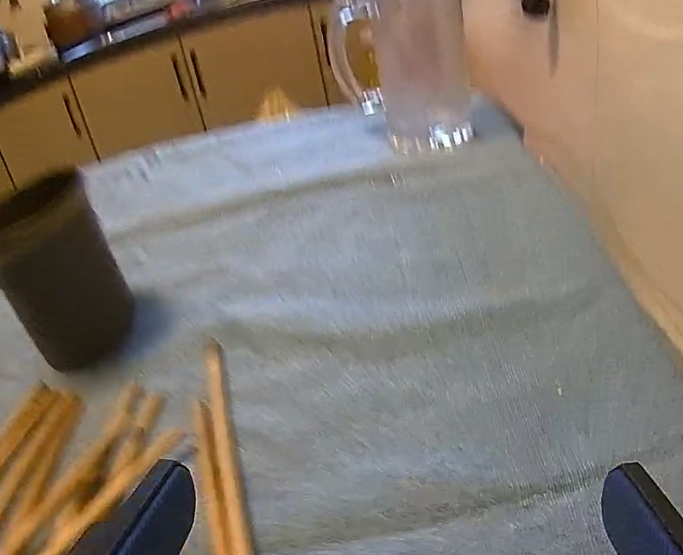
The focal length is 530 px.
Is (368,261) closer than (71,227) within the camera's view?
No

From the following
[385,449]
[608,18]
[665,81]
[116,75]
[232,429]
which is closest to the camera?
[385,449]

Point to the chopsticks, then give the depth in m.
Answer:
[64, 481], 0.226 m

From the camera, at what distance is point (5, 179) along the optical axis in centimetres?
149.8

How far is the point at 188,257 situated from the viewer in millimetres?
371

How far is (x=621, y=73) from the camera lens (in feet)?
1.432

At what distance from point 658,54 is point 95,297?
46.2 centimetres

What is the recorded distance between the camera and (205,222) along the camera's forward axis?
40.8cm

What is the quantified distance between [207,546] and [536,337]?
180 millimetres

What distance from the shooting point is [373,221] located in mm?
363

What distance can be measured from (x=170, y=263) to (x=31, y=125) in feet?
4.749

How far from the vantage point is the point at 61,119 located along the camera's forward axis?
1427 millimetres

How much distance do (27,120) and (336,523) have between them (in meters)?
1.690

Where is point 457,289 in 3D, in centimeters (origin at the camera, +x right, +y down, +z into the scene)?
(6.4, 0.6, 28.8)

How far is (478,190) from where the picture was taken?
0.373 m

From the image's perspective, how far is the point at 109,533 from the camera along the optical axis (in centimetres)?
8.2

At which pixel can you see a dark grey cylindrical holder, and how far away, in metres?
(55,274), 0.266 metres

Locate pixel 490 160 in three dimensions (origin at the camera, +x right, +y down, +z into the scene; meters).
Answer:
(0.119, -0.096, 0.412)

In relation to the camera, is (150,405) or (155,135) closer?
(150,405)

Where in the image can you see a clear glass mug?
(409,66)

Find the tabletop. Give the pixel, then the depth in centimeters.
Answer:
(426, 325), 27.0 centimeters
